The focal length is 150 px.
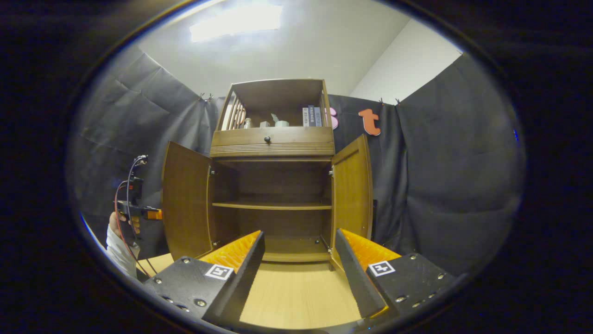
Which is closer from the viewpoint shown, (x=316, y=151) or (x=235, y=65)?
(x=316, y=151)

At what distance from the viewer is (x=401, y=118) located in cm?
102.6

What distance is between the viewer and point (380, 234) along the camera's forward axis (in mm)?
850

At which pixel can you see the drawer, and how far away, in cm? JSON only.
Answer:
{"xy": [272, 141], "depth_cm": 59.1}

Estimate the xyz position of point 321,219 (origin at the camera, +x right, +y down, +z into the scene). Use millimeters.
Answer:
(157, 360, 911)

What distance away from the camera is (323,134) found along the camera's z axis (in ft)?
1.979

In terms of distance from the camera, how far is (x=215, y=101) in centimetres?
103.9

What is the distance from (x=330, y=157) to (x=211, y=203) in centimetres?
55.8

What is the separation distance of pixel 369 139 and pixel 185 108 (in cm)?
142.9

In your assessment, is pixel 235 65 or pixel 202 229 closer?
pixel 202 229

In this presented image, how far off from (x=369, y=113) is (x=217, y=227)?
4.608 feet

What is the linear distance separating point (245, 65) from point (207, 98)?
3.764ft

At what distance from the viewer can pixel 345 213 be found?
1.441 feet

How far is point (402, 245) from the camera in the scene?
809mm

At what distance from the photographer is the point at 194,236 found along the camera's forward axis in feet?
1.319

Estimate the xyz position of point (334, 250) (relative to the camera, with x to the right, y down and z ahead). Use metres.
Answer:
(0.153, 0.373, 0.518)

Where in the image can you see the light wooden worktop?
[296,297]

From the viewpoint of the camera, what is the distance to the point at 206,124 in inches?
38.65

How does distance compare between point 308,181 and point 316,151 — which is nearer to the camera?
point 316,151
